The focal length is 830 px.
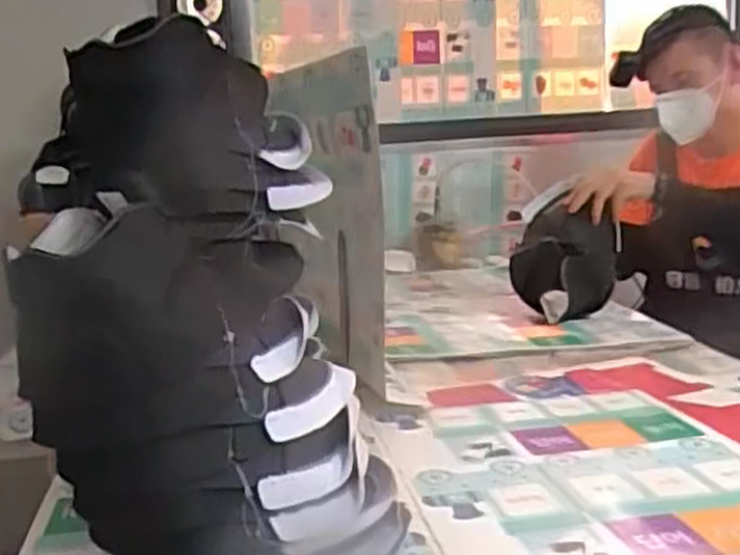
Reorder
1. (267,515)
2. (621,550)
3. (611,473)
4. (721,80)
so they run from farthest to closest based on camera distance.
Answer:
1. (721,80)
2. (611,473)
3. (621,550)
4. (267,515)

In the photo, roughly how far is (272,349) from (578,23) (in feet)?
7.577

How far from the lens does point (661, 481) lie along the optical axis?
36.83 inches

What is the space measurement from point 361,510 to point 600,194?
1162 millimetres

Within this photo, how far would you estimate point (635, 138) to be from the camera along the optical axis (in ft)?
8.430

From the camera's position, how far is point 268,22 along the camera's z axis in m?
1.966

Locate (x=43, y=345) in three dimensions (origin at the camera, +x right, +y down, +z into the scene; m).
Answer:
(-0.241, 0.050, 0.602)

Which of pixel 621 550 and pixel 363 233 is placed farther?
pixel 363 233

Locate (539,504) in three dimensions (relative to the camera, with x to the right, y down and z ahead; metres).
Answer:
(0.179, 0.241, 0.882)

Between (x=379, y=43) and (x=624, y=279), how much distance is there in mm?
918

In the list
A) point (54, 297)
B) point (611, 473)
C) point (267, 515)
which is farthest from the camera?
point (611, 473)

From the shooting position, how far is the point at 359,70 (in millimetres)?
1046

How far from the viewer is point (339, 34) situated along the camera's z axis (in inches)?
85.24

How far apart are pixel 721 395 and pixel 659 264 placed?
3.192 ft

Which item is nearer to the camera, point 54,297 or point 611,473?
point 54,297

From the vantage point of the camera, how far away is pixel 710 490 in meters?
0.905

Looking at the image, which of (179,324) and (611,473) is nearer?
(179,324)

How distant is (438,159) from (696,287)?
802 mm

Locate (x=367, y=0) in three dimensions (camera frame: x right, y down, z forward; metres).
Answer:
(-0.006, -0.697, 2.099)

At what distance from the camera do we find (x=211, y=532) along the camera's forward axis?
2.165ft

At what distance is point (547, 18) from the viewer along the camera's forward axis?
2.725 meters

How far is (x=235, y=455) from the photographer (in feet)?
2.167

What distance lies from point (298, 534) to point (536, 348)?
0.911 meters
